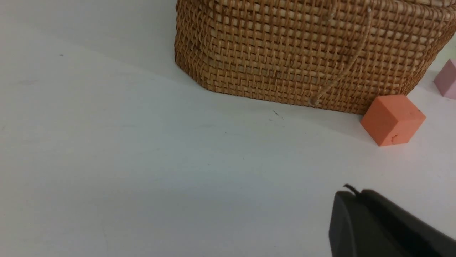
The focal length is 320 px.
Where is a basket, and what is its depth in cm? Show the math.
Location: (278, 53)
Opposite edges: (174, 57), (435, 57)
Apparent size = 435 - 174 = 261 px
Actual size ≈ 24.0 cm
Depth = focal length * actual size / apparent size = 320 * 24.0 / 261 = 29.4 cm
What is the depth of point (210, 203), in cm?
22.5
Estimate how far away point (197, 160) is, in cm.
25.0
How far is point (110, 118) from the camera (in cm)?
26.1
